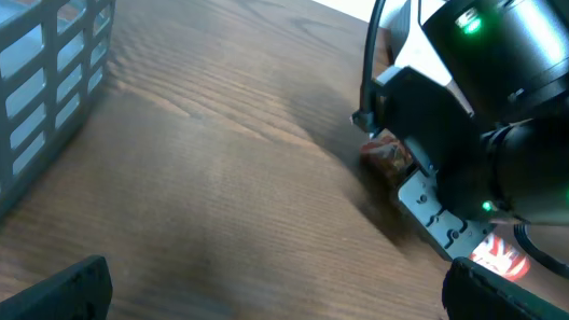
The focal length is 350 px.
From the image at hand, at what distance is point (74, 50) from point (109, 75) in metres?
0.12

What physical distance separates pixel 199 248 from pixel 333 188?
133mm

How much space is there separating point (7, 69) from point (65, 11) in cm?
5.1

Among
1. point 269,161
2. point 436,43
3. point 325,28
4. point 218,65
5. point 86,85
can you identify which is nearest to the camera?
point 436,43

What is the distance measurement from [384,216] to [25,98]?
0.902ft

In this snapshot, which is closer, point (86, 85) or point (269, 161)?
point (86, 85)

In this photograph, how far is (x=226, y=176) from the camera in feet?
0.92

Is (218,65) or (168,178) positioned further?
(218,65)

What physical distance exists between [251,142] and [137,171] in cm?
10.2

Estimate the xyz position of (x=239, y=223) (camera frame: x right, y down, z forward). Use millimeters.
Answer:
(-33, 47, 258)

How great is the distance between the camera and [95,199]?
0.23 metres

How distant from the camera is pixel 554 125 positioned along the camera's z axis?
0.530 feet

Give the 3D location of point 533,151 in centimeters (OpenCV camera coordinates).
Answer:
(11.9, -0.4, 16.9)

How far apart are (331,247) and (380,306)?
2.14 inches

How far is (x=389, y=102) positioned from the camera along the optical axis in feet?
0.79

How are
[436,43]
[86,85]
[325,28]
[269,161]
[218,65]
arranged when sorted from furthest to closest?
[325,28]
[218,65]
[269,161]
[86,85]
[436,43]

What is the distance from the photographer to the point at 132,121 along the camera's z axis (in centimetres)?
27.9

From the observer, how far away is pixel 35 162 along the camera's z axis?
0.19 meters

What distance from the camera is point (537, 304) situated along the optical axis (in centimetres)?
6.9

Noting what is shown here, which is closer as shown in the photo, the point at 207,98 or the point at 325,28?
the point at 207,98

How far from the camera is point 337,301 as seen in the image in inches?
9.77

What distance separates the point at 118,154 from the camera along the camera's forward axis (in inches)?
10.04

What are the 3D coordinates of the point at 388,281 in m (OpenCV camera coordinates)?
(0.080, 0.094, 0.274)
